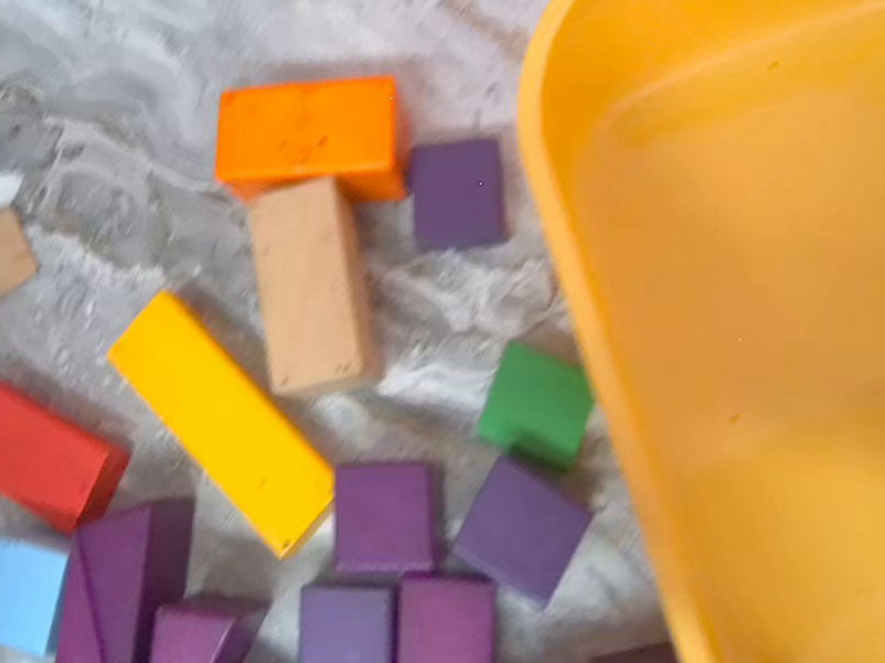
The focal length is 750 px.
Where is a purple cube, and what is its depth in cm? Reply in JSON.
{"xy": [524, 525], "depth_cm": 20.6}
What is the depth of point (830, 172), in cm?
22.8
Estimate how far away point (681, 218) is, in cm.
23.4
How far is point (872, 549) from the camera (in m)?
0.212
